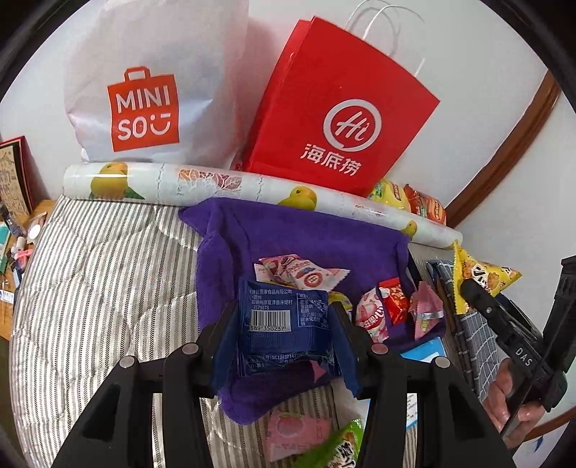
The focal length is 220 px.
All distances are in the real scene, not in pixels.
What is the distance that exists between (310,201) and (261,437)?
0.28 meters

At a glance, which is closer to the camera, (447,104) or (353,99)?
(353,99)

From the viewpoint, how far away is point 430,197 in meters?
0.52

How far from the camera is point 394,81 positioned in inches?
7.73

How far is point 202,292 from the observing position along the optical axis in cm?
17.4

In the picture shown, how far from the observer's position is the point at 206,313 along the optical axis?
0.17m

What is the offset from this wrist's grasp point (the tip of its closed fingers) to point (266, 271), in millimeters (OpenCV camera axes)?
(-18, -11, 106)

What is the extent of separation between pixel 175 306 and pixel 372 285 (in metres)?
0.26

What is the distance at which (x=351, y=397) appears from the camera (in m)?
0.17

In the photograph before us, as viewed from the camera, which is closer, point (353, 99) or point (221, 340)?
point (221, 340)

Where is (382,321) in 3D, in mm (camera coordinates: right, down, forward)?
(125, 90, 250)

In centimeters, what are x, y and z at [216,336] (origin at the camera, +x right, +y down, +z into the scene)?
(-2.8, 3.5, 8.2)

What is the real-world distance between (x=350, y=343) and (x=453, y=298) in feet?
1.36

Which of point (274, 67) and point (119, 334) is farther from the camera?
point (274, 67)

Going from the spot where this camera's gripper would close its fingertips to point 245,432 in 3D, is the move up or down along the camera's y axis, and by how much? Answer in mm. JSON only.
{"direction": "down", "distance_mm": 131}

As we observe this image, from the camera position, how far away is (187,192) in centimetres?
23.5

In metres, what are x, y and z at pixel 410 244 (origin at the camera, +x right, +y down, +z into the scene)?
(0.285, -0.013, 0.442)

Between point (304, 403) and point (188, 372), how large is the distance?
175 mm

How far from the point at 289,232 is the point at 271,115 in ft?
0.51

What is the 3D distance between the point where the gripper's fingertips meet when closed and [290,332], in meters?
0.02

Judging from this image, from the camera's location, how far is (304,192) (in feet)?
0.93

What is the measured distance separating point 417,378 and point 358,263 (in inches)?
10.76

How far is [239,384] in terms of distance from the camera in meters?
0.14

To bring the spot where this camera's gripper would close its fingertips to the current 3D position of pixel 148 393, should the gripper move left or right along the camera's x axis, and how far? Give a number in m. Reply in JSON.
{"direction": "left", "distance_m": 0.052}

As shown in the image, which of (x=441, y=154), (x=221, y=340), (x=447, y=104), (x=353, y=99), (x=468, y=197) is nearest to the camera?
(x=221, y=340)

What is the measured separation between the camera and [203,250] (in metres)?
0.20

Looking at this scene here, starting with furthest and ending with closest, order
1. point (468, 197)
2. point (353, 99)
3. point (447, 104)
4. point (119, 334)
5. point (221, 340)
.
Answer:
1. point (468, 197)
2. point (447, 104)
3. point (353, 99)
4. point (119, 334)
5. point (221, 340)
